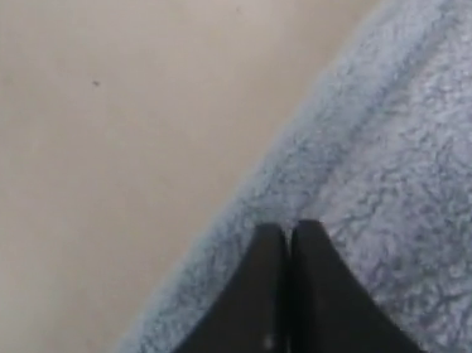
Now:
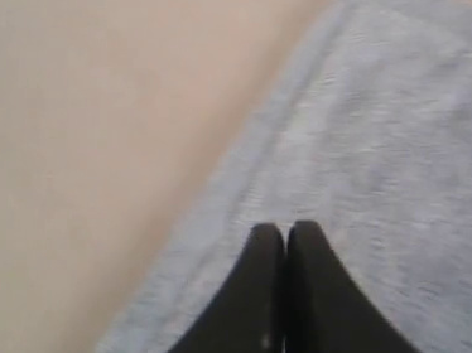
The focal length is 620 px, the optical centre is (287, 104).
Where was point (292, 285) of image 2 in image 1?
on the gripper
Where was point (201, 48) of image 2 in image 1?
[85, 17]
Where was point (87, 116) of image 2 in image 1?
out of view
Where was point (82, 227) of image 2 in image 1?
out of view
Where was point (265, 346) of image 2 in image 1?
on the gripper
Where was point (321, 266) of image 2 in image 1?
on the gripper
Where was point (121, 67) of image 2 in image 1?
out of view
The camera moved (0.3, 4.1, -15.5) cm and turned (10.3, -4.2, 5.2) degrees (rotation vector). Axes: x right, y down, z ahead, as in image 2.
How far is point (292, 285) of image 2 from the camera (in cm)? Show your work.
Match in image 1: it moves with the camera, so can't triangulate
Depth by eye ~ 10.0 cm
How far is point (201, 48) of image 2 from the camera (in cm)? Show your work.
Match in image 1: (85, 17)
Lens distortion: small
Corrected for the turn = (85, 17) rotated by (-10.3, 4.2, -5.2) degrees = (134, 146)
Shift in y = 146 - 48 = 98 px
Pixels from centre = 146 - 104 = 42 px
Depth = (focal length * move down - pixels from centre * move ahead) / shift = (620 * 4.1 - 42 * (-15.5)) / 98 = (2542 - (-651)) / 98 = 3193 / 98 = 32.6 cm
